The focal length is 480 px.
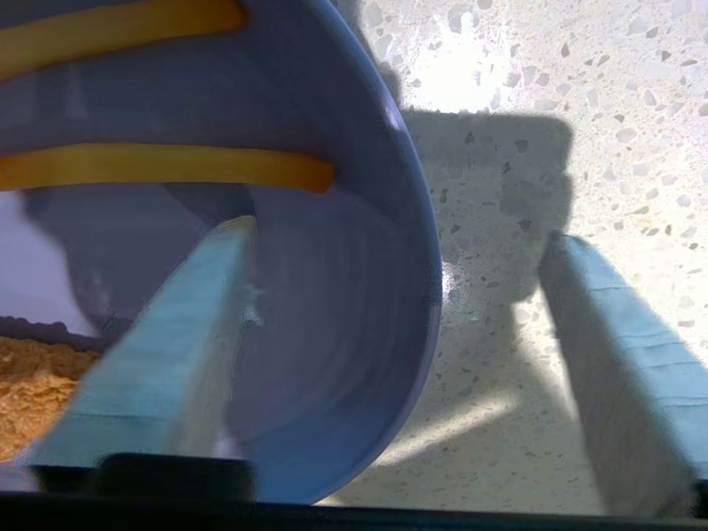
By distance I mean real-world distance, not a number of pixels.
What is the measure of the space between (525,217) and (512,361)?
0.05 meters

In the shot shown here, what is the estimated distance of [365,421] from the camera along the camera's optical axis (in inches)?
5.47

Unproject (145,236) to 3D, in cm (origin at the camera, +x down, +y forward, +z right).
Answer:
(-0.8, 13.0, -5.7)

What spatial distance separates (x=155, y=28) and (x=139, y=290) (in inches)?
2.91

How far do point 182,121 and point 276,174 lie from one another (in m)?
0.03

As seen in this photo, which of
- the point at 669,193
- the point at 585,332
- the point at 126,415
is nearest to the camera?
the point at 126,415

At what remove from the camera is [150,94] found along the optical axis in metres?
0.11

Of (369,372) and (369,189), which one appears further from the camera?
(369,372)

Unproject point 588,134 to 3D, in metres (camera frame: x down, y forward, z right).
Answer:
(-0.032, 0.114, 0.057)

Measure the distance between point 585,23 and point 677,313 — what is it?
91mm

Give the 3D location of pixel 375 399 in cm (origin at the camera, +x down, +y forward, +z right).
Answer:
(3.8, 13.6, 0.6)

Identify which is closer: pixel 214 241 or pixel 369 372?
pixel 214 241

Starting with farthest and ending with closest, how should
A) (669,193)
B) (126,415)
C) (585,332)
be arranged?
(669,193), (585,332), (126,415)

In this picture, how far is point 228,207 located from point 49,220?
0.164 ft

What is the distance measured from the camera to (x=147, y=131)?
0.371 feet

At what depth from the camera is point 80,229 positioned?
129mm

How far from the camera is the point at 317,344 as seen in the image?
0.479 feet

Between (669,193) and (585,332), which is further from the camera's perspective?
(669,193)

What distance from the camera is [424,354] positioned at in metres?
0.12

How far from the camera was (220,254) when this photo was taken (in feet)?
0.35

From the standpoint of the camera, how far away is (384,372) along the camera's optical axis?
0.13m

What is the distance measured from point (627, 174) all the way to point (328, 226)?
7.7 cm

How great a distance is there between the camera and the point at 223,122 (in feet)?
0.36
